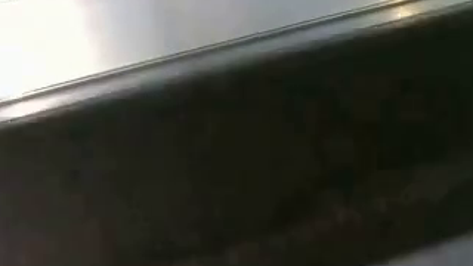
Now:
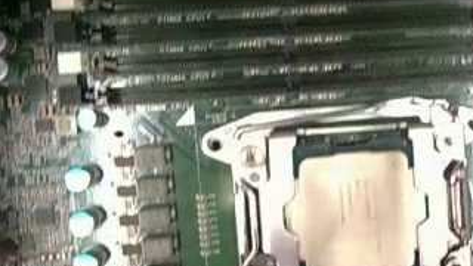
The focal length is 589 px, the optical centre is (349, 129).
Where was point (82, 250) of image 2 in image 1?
out of view
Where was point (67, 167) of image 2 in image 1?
out of view
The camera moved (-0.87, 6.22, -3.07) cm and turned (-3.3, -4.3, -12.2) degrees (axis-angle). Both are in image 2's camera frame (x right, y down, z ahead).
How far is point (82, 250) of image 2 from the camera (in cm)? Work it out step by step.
Same point in image 1: out of view, so can't triangulate
Estimated depth ≈ 20.0 cm
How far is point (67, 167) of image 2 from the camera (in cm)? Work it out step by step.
Same point in image 1: out of view, so can't triangulate
Estimated depth ≈ 19.9 cm
